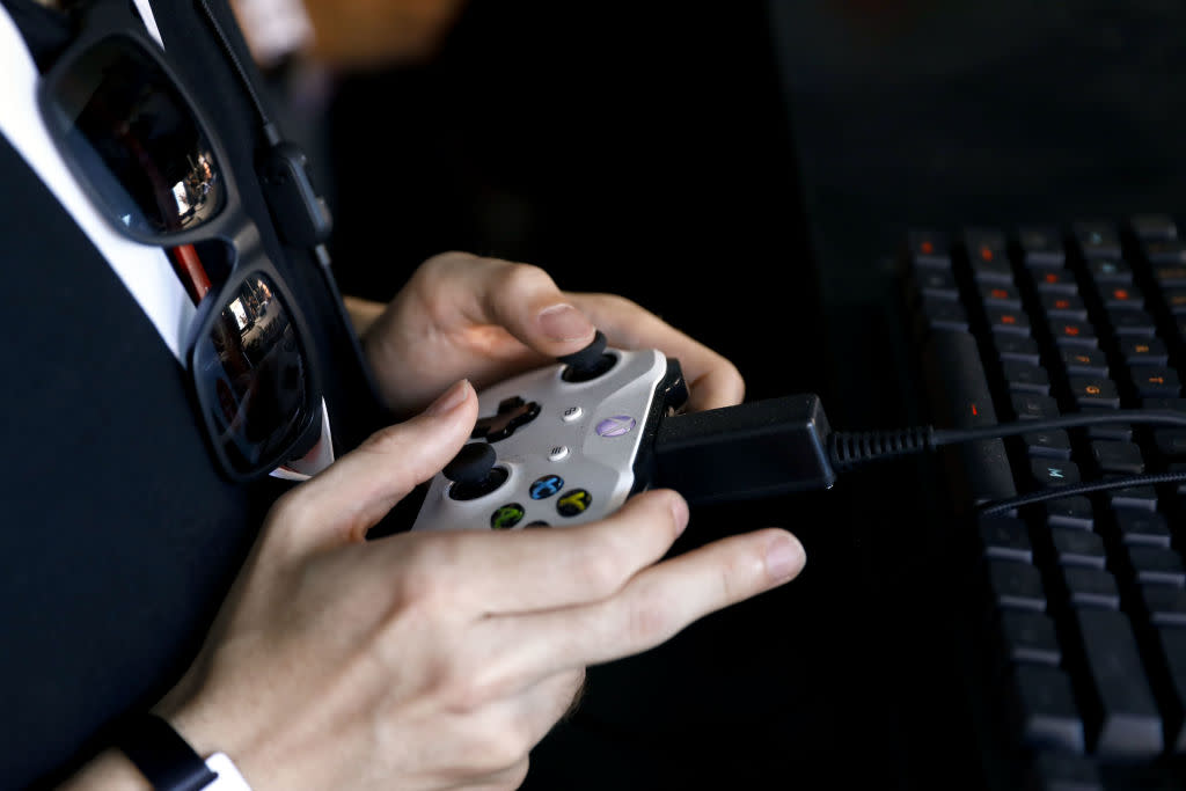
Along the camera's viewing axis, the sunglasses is 406 mm out.
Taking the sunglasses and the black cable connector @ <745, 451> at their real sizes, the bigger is the sunglasses.
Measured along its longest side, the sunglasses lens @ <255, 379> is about 52 mm.
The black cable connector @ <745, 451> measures 26 mm across.
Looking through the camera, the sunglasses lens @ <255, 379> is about 431 mm away.
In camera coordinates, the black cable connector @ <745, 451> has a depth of 432 mm.
